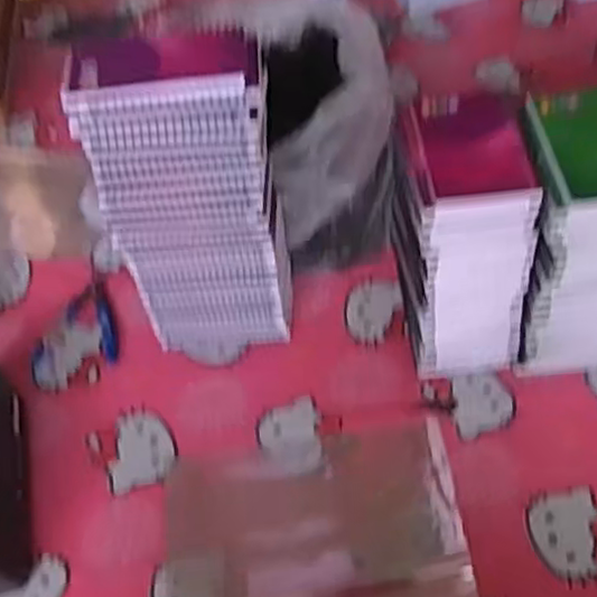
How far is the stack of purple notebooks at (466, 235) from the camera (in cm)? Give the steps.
Edges: (462, 96), (462, 375)
True size ~ 24.7 cm
Size in the image = 375 - 96 = 279 px
Focal length ~ 750 px
Depth = focal length * true size / size in the image = 750 * 24.7 / 279 = 66.4 cm
